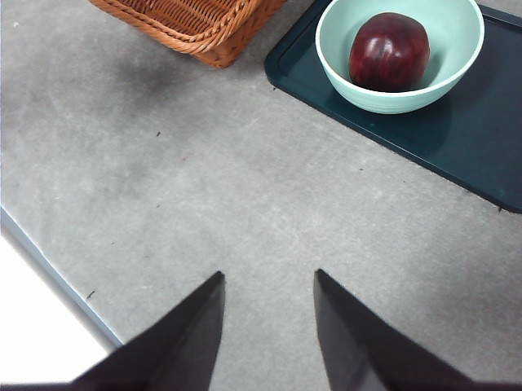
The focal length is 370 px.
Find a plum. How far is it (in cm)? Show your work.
Pixel: (389, 50)
Endpoints: (352, 43), (428, 62)
Apparent span = √((428 - 352)² + (62 - 43)²) = 78 px
Real span ≈ 5.9 cm
Distance = focal length × real span / apparent span = 370 × 5.9 / 78 = 28.0 cm
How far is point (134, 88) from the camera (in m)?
0.39
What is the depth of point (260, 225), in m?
0.30
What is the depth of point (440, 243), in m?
0.27
